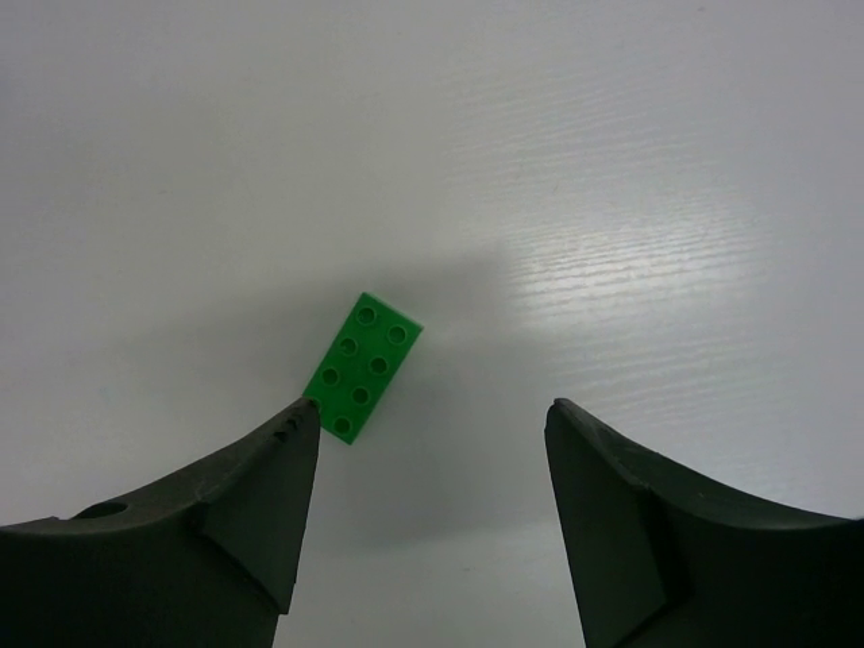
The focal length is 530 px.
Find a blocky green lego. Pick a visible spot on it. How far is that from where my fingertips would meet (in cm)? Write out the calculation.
Where the fingertips would meet: at (431, 411), depth ≈ 14.9 cm
Blocky green lego: at (375, 338), depth ≈ 23.5 cm
Forward = object depth − fingertip depth = 23.5 − 14.9 = 8.6 cm
Right of the fingertips ≈ -2.6 cm
Down from the fingertips ≈ -1.9 cm
Total distance = √(forward² + right² + down²) = √(8.6² + (-2.6)² + (-1.9)²) = 9.2 cm
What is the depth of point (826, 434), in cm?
23.3
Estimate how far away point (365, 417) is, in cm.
23.9
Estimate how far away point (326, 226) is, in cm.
24.4
